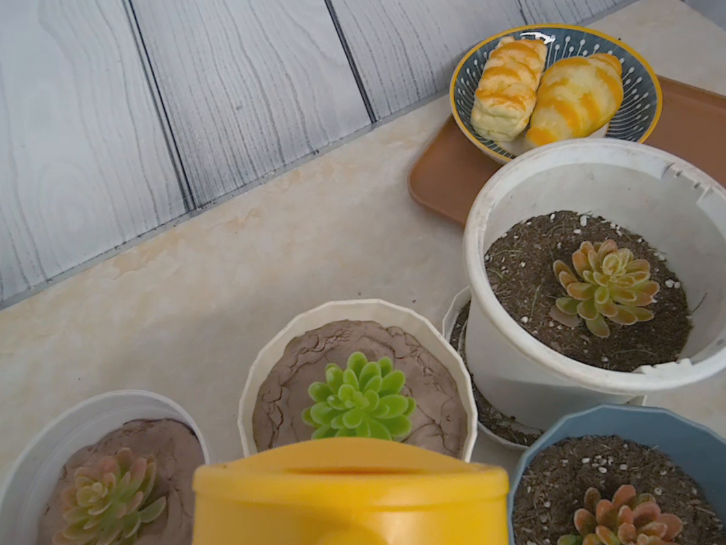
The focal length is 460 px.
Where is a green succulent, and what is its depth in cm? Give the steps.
Pixel: (361, 407)
Edge pixels: (310, 394), (408, 396)
Apparent size = √((408 − 310)² + (396 − 394)²) = 98 px
Real size ≈ 5.8 cm
Depth = focal length × real size / apparent size = 460 × 5.8 / 98 = 27.2 cm
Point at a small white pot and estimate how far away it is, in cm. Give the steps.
Pixel: (622, 181)
Edge pixels: (566, 141), (643, 394)
Apparent size = √((643 − 566)² + (394 − 141)²) = 264 px
Real size ≈ 16.4 cm
Depth = focal length × real size / apparent size = 460 × 16.4 / 264 = 28.6 cm
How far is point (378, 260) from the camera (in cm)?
45.4
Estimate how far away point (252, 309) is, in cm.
44.6
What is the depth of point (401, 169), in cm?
49.9
